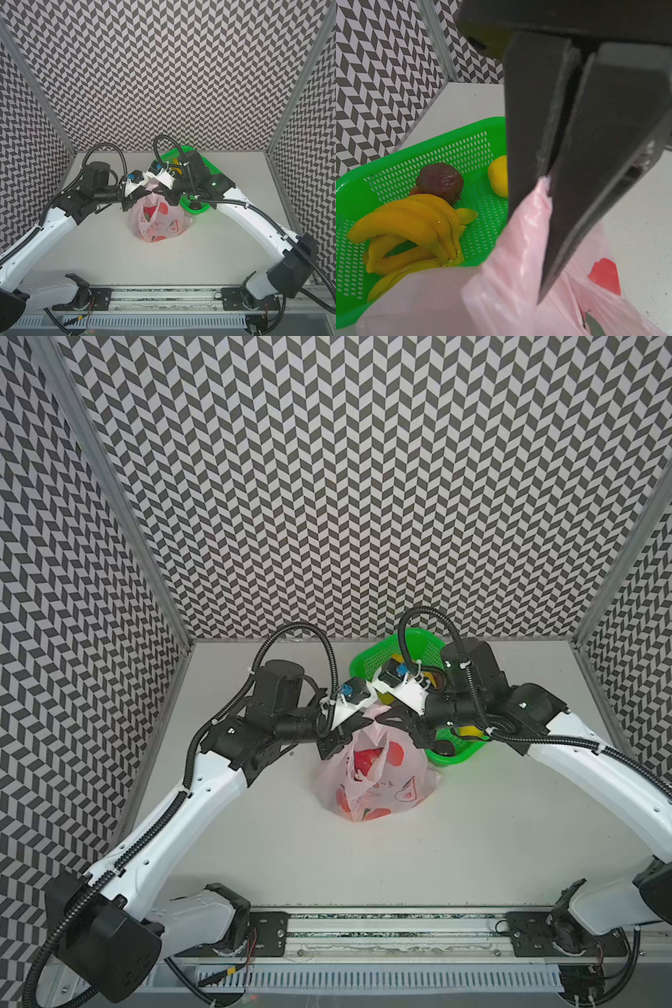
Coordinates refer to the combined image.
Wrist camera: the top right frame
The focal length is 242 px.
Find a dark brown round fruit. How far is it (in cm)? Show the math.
Position in the image: (440, 178)
Opposite edges: (418, 175), (462, 188)
Span in the image = sqrt((462 - 418)^2 + (188 - 175)^2) = 46 px
Actual span: about 8.2 cm
Distance = focal length * actual span / span in the image = 242 * 8.2 / 46 = 43.1 cm
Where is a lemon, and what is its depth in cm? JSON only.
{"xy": [498, 175], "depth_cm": 44.0}
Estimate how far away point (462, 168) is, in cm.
50.2
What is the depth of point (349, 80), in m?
0.518
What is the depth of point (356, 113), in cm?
54.3
